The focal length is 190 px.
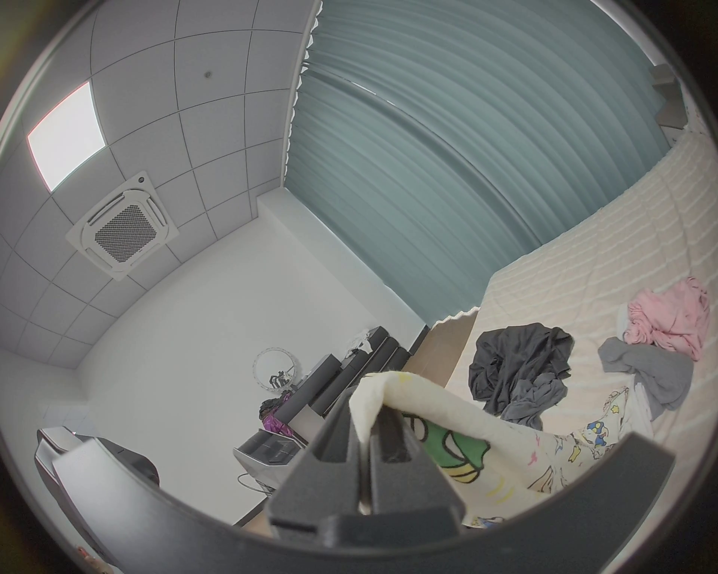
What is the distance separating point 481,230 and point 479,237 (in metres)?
0.066

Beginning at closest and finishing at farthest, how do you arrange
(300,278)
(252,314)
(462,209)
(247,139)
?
(462,209) < (247,139) < (252,314) < (300,278)

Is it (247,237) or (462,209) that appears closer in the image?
(462,209)

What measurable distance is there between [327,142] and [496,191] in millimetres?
1637

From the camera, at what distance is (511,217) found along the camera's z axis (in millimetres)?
1114

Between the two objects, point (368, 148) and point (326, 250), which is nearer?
point (368, 148)

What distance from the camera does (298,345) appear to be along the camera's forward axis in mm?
2228

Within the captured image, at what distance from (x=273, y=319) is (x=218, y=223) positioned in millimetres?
1490

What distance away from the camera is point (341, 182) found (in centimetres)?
193.0

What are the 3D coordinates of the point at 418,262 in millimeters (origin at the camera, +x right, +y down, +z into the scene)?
(630, -266, 1969)

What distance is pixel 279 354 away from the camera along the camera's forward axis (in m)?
2.115

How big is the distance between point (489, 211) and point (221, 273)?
9.785ft

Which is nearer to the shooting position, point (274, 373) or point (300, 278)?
point (274, 373)

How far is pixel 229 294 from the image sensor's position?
2172 mm

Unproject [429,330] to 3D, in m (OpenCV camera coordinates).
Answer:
(0.949, 0.572, 2.482)

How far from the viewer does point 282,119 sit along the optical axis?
165.9 centimetres

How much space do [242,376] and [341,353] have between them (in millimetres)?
1219

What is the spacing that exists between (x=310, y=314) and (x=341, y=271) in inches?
27.03

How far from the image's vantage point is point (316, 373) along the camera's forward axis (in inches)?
72.94

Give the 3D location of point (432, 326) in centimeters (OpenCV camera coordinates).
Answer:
(99.3, 52.6, 247.4)

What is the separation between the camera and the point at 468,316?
6.269 ft

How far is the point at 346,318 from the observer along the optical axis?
2524 millimetres

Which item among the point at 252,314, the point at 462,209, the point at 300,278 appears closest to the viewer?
the point at 462,209
